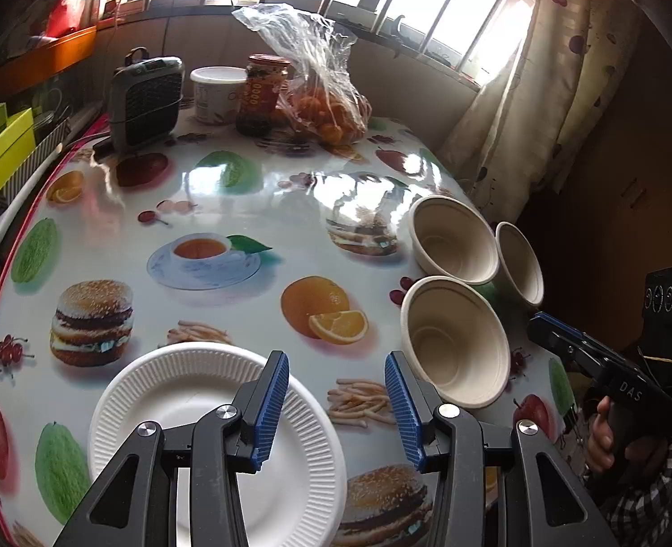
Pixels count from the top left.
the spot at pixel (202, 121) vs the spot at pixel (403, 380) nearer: the spot at pixel (403, 380)
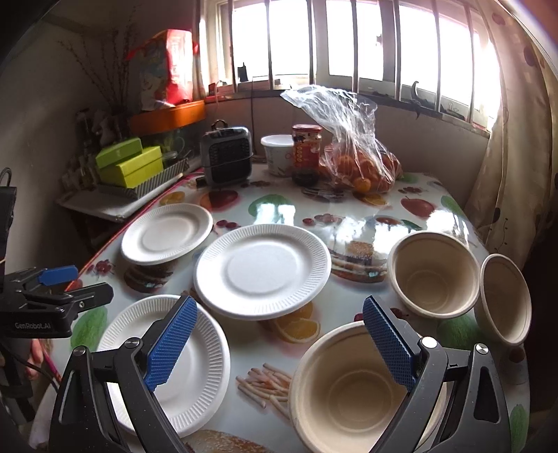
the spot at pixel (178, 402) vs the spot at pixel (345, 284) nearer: the spot at pixel (178, 402)
